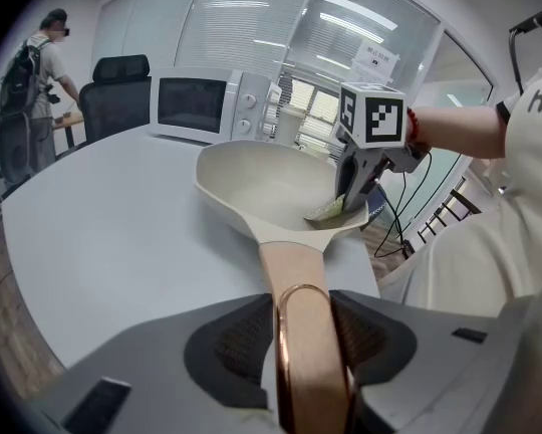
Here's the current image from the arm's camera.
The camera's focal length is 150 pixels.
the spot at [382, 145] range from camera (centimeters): 14
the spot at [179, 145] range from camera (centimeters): 47
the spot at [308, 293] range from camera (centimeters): 10
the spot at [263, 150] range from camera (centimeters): 34
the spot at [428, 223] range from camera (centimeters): 121
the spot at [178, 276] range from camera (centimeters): 18
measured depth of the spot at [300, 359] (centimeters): 7
